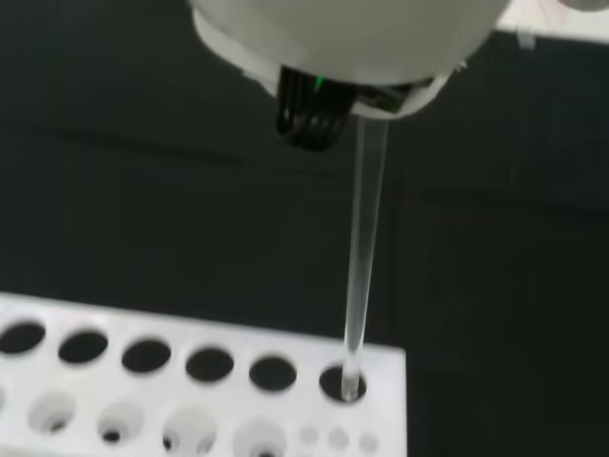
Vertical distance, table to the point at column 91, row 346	5.8 cm
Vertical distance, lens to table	31.7 cm
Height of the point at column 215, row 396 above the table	8.9 cm
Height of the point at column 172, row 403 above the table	8.9 cm
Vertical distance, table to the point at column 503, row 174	0.0 cm
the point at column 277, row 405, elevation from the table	8.9 cm
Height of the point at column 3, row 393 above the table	8.7 cm
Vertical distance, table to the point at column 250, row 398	9.0 cm
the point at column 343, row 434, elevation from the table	8.9 cm
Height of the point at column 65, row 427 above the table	8.3 cm
